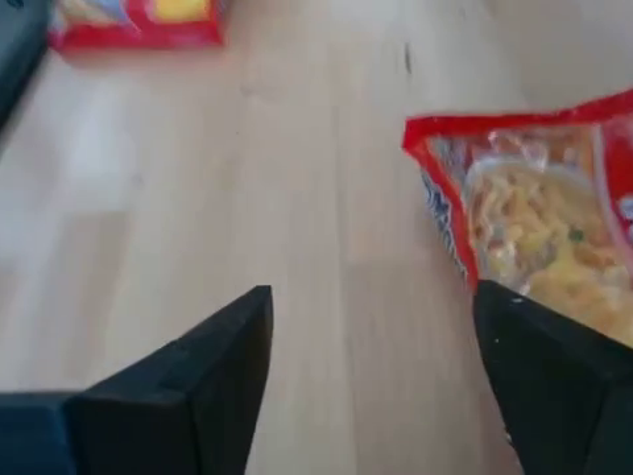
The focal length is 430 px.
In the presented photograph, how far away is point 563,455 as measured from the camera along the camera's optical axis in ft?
0.231

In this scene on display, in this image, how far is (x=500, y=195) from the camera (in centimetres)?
13.0

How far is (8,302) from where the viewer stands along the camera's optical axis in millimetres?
179

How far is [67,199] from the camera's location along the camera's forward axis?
0.681 feet

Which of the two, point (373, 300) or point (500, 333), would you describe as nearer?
point (500, 333)

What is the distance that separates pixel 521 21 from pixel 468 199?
15.8 cm

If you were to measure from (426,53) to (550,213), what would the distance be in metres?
0.139

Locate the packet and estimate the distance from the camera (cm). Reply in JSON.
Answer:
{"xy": [580, 226], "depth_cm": 12.1}

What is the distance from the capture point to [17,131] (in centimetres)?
24.6

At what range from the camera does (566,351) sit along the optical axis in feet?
0.224

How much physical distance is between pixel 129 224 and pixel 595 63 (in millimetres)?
233

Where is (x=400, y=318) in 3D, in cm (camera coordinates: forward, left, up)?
(14.8, -2.9, -2.8)

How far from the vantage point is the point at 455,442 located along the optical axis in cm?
12.4

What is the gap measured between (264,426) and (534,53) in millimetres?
215

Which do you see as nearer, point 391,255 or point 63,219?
point 391,255

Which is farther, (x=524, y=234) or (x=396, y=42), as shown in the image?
(x=396, y=42)

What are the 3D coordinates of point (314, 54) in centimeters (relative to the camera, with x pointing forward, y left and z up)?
(24.2, 0.1, 10.3)

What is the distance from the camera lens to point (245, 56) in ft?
0.825
